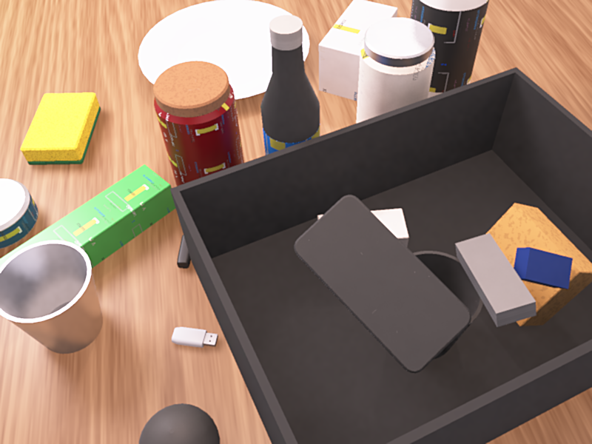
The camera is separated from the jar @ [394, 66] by 639 millimeters.
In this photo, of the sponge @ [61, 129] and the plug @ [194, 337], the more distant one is the sponge.
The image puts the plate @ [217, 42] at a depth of 906 millimeters.
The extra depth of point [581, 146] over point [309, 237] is 83 millimeters.
